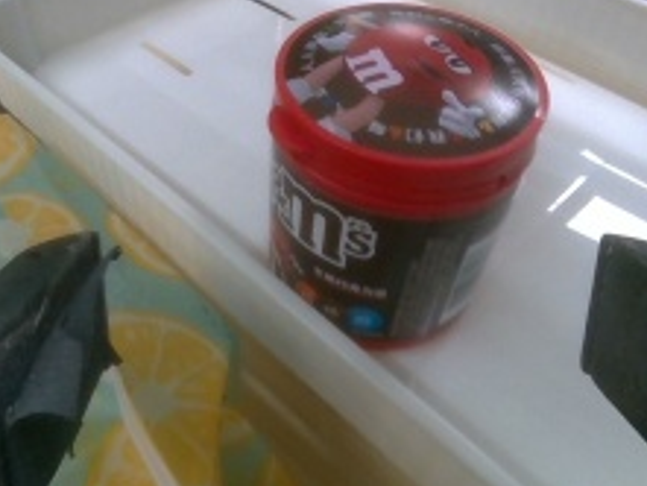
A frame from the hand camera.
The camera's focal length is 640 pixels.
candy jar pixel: (405, 171)
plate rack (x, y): Not visible
